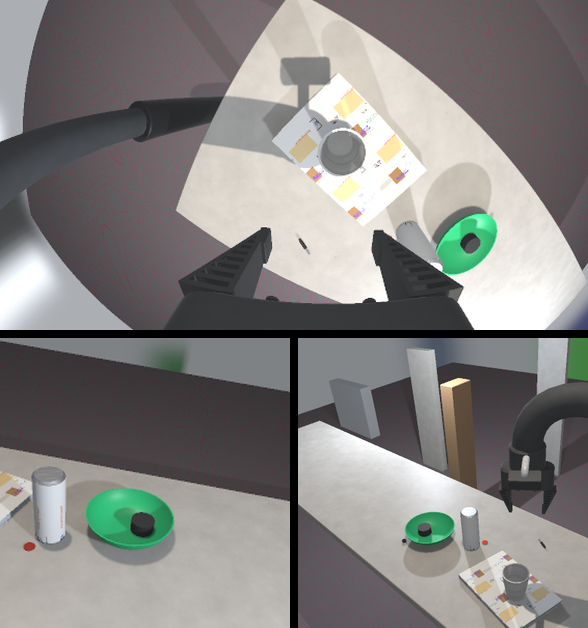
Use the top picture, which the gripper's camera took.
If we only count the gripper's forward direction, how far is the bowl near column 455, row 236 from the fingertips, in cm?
27.4 centimetres
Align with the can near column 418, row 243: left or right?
right
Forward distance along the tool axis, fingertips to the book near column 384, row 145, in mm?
258 millimetres
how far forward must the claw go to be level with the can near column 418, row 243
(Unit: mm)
196 millimetres
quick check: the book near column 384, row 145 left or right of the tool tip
right
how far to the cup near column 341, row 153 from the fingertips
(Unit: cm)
25.8 centimetres
